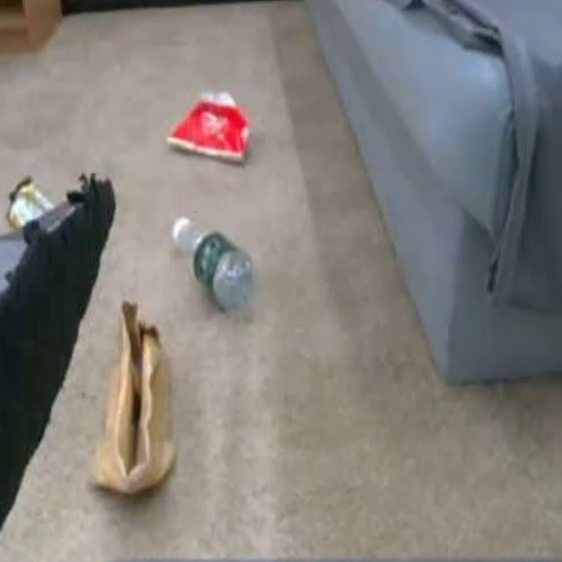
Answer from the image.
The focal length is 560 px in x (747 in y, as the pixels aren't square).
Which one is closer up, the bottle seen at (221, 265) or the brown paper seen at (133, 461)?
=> the brown paper
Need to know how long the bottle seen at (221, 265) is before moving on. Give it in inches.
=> approximately 6 in
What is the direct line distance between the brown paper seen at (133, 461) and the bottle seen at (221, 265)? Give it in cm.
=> approximately 23 cm
